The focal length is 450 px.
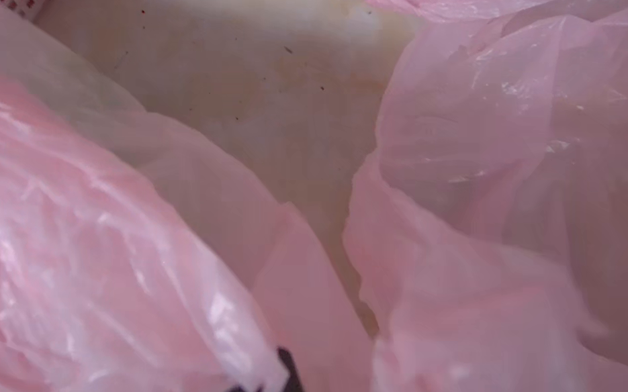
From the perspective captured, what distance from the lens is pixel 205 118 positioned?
285 millimetres

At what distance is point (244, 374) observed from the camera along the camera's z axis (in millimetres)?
88

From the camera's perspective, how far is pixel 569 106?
0.884ft

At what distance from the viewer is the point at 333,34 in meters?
0.30

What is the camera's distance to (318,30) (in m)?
0.30

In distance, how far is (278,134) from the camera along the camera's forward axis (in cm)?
28.3

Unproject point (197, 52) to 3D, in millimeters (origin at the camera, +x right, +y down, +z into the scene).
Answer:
(-81, -93, 295)

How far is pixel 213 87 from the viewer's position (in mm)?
290

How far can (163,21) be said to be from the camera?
0.989ft

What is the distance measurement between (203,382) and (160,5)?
0.913ft

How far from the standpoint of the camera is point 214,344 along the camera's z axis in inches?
3.62

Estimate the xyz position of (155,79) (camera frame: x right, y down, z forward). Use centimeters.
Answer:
(-10.9, -7.5, 29.1)

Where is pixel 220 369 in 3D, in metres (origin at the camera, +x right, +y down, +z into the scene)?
(-0.020, 0.033, 0.098)
